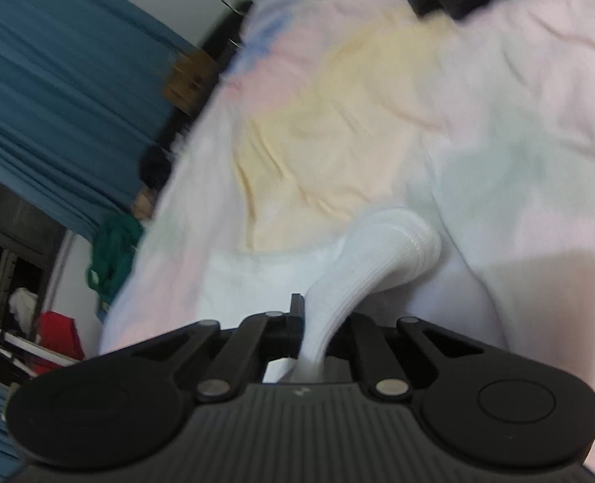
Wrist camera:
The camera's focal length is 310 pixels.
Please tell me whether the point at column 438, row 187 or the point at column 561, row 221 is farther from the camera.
I'd go with the point at column 438, row 187.
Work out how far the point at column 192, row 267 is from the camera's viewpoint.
It's 38.4 cm away.
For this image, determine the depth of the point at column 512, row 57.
17.1 cm from the camera.
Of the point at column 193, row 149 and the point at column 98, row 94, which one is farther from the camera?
The point at column 98, row 94 is the more distant one.
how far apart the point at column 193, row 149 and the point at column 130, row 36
Roughly 153.7 cm in a straight line.
